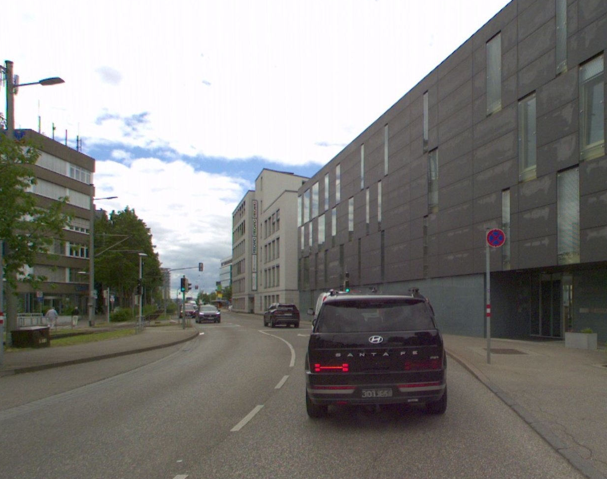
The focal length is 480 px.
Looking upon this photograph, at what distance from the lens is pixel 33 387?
10.5 m

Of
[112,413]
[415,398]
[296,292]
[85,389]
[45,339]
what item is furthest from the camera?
[296,292]

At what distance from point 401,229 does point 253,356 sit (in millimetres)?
15032

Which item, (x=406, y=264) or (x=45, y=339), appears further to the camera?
(x=406, y=264)

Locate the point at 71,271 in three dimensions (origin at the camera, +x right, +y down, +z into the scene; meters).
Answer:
(-28.86, 4.53, 67.69)

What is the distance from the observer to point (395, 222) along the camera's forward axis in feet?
92.4

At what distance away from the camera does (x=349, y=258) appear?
3558 centimetres

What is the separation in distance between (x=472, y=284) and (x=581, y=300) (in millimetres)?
4547

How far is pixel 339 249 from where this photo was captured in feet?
124

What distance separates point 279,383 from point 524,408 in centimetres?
487

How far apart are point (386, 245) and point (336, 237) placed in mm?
9674

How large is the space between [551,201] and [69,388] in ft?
48.8

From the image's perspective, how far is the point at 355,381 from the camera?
563cm

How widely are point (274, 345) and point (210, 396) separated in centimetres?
996

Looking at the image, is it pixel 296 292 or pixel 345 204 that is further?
pixel 296 292

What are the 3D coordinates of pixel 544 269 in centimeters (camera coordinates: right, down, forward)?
(923, 106, 1715)

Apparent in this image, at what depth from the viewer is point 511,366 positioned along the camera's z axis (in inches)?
379

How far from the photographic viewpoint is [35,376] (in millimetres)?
11938

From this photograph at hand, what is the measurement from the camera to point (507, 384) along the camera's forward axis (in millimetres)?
7768

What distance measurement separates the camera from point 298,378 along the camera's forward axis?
9926mm

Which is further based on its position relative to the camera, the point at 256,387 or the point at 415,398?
the point at 256,387

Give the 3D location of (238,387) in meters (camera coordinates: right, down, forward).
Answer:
(-1.19, 2.80, 9.30)

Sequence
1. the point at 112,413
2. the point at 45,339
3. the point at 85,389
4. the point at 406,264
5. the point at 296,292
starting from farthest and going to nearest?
the point at 296,292 > the point at 406,264 > the point at 45,339 > the point at 85,389 > the point at 112,413
